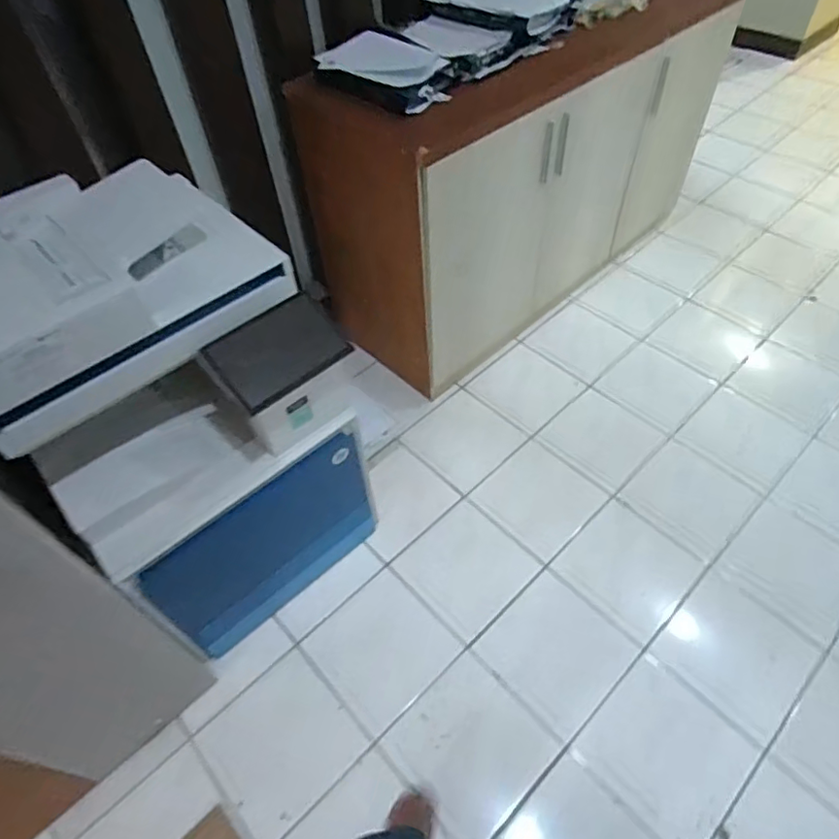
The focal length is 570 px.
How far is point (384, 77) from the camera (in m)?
1.443
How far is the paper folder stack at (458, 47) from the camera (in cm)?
154.5
